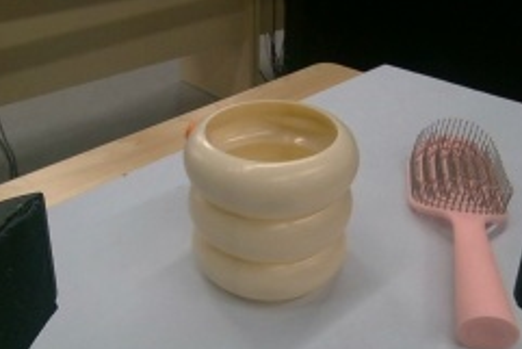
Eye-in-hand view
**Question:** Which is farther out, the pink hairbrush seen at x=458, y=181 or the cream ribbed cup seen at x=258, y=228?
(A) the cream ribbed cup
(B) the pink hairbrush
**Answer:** (B) the pink hairbrush

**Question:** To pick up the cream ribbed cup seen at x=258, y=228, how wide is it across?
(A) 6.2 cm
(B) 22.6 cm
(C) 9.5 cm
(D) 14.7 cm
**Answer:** (C) 9.5 cm

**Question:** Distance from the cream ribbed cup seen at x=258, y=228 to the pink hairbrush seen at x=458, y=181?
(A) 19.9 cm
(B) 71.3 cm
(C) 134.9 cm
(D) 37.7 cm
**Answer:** (A) 19.9 cm

